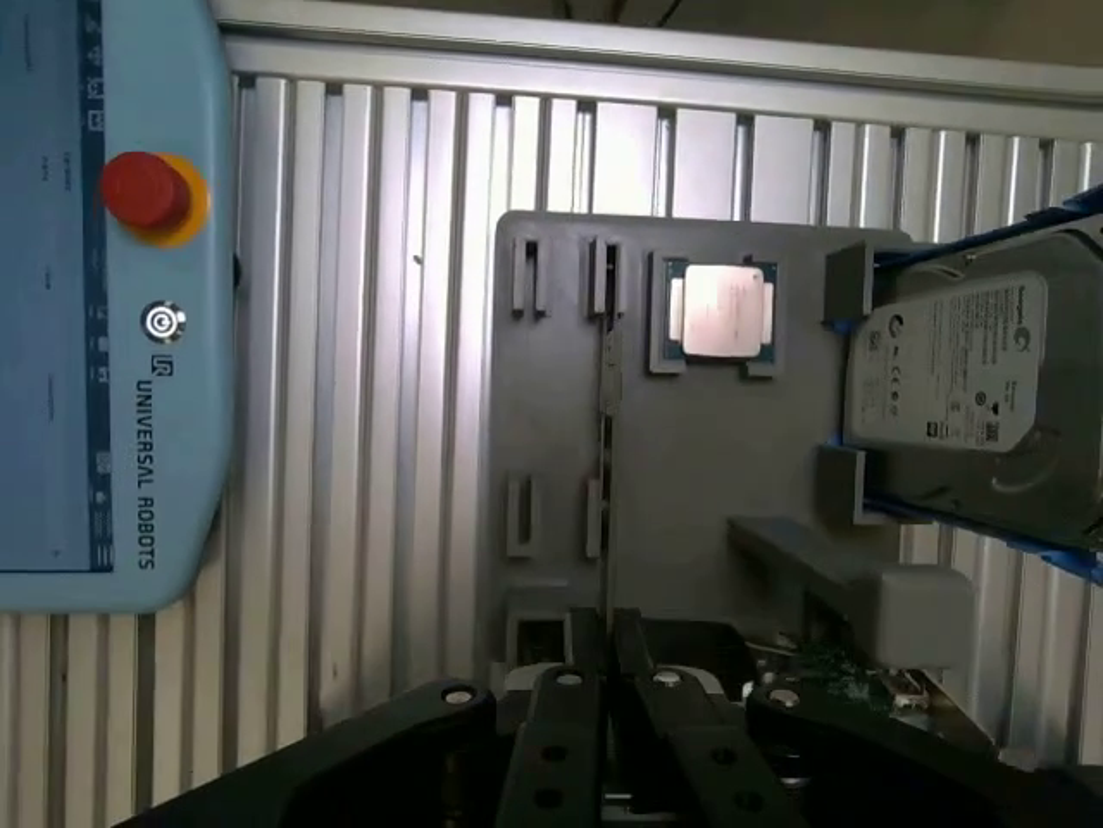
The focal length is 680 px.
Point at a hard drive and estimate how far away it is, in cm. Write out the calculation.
Pixel: (974, 363)
Edges: (972, 249), (972, 523)
Apparent size = 523 − 249 = 274 px
Physical size ≈ 10.0 cm
Depth = focal length × physical size / apparent size = 680 × 10.0 / 274 = 24.8 cm
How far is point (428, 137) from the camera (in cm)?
32.5
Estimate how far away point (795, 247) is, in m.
0.330
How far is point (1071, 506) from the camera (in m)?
0.202
